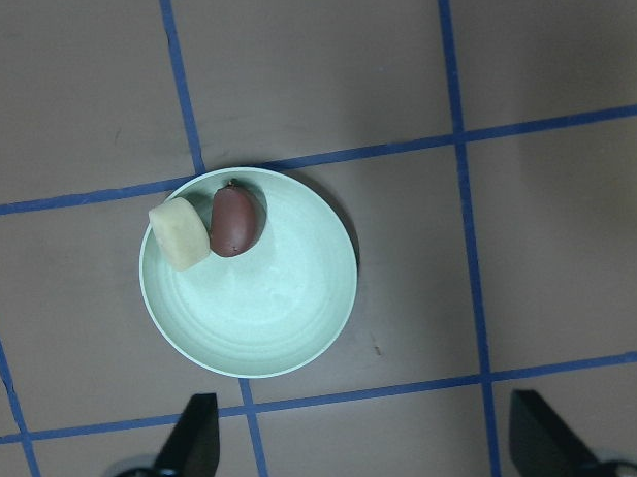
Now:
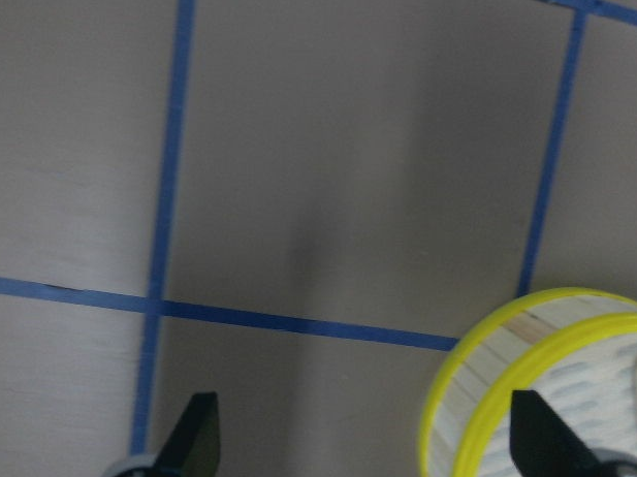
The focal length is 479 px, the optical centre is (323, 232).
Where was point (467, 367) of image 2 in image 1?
out of view
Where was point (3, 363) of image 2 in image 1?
[378, 203]
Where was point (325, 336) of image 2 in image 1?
[584, 124]
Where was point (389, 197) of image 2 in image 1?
[605, 7]
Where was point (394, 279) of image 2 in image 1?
[625, 67]
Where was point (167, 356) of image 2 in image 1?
[478, 170]
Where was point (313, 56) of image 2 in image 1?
out of view
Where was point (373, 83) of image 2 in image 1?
out of view
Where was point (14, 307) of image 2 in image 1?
[376, 164]
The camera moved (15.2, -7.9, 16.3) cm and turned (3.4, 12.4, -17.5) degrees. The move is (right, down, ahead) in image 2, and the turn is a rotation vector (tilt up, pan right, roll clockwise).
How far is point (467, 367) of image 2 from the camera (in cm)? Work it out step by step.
Match in image 1: out of view, so can't triangulate
Estimated depth ≈ 30.7 cm
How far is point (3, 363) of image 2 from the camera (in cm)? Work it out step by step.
Match in image 1: (378, 203)
Lens distortion: small
With the camera's turn undone = (378, 203) rotated by (-3.4, -12.4, 17.5) degrees = (277, 233)
Parallax in x = 277 - 3 = 274 px
Pixels from centre = 277 - 323 = -46 px
Depth = (focal length × move right - pixels from centre × move ahead) / parallax = (479 × 15.2 - (-46) × 16.3) / 274 = (7280.8 - (-749.8)) / 274 = 8030.6 / 274 = 29.3 cm
